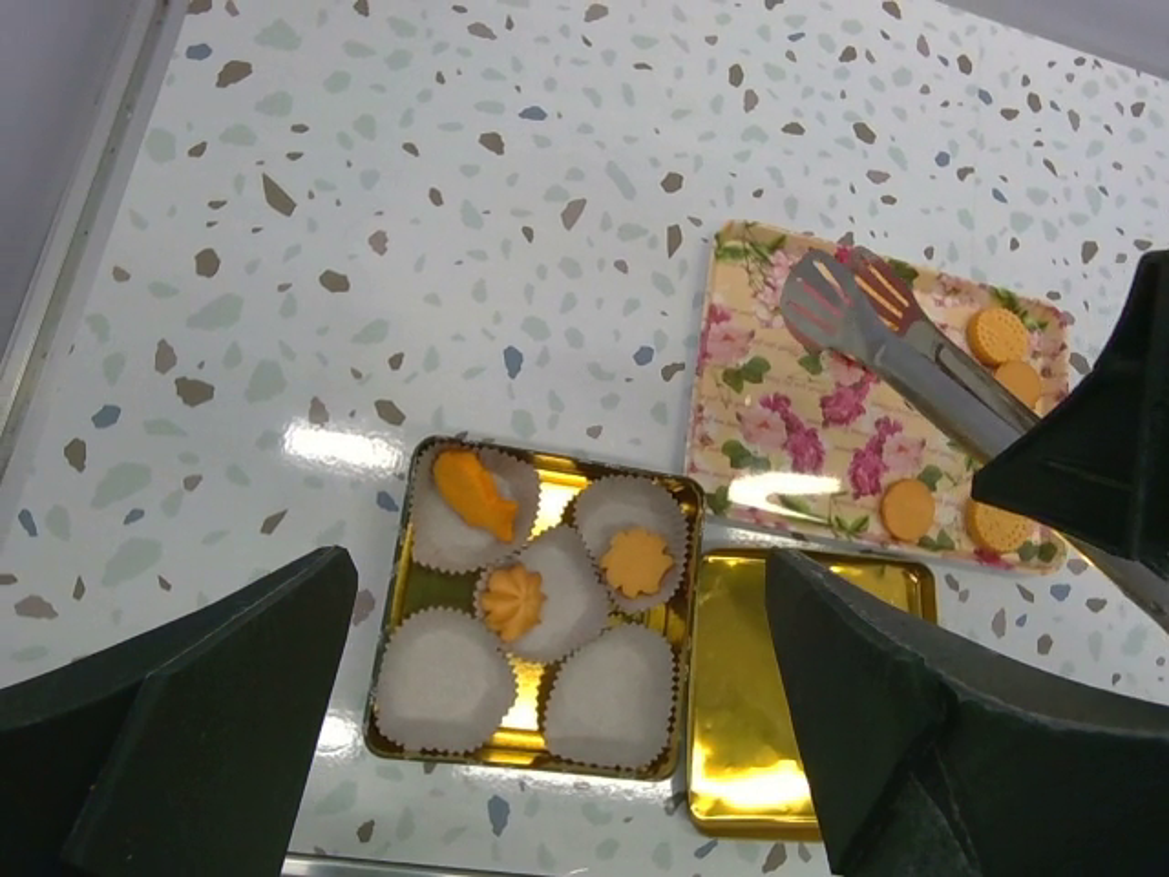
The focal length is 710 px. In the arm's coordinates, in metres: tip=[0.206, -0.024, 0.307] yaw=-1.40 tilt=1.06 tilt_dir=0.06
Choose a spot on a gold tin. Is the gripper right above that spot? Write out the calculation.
Gold tin: at (749, 786)
Going straight down, the gripper lands at: (484, 583)
Offset right in the image: about 0.169 m
Offset up in the image: about -0.125 m
Image right, in the arm's axes = (cos(yaw), sin(yaw)) = (cos(-1.40), sin(-1.40)) = (0.170, -0.985)
Image up, in the arm's axes = (-sin(yaw), cos(yaw)) = (0.985, 0.170)
Move = offset right * image right + offset up * image up = 0.169 * (0.170, -0.985) + (-0.125) * (0.985, 0.170) = (-0.094, -0.188) m
Goal = tip + move = (0.206, -0.024) + (-0.094, -0.188) = (0.112, -0.212) m
Distance to move = sqrt((-0.094)^2 + (-0.188)^2) = 0.210 m
Lined up (within 0.02 m)? 0.210 >= 0.02, so no
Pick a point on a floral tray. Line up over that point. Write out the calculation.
Floral tray: at (797, 446)
Going straight down, the gripper lands at: (484, 583)
Offset right in the image: about 0.212 m
Offset up in the image: about 0.093 m
Image right, in the arm's axes = (cos(yaw), sin(yaw)) = (cos(-1.40), sin(-1.40)) = (0.170, -0.985)
Image up, in the arm's axes = (-sin(yaw), cos(yaw)) = (0.985, 0.170)
Move = offset right * image right + offset up * image up = 0.212 * (0.170, -0.985) + 0.093 * (0.985, 0.170) = (0.128, -0.193) m
Goal = tip + move = (0.206, -0.024) + (0.128, -0.193) = (0.334, -0.217) m
Distance to move = sqrt(0.128^2 + (-0.193)^2) = 0.232 m
Lined up to begin with (within 0.02 m)? 0.232 >= 0.02, so no
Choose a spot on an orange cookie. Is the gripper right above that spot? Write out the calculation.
Orange cookie: at (906, 503)
Going straight down, the gripper lands at: (484, 583)
Offset right in the image: about 0.291 m
Offset up in the image: about 0.055 m
Image right, in the arm's axes = (cos(yaw), sin(yaw)) = (cos(-1.40), sin(-1.40)) = (0.170, -0.985)
Image up, in the arm's axes = (-sin(yaw), cos(yaw)) = (0.985, 0.170)
Move = offset right * image right + offset up * image up = 0.291 * (0.170, -0.985) + 0.055 * (0.985, 0.170) = (0.104, -0.277) m
Goal = tip + move = (0.206, -0.024) + (0.104, -0.277) = (0.310, -0.301) m
Distance to move = sqrt(0.104^2 + (-0.277)^2) = 0.296 m
Lined up (within 0.02 m)? 0.296 >= 0.02, so no
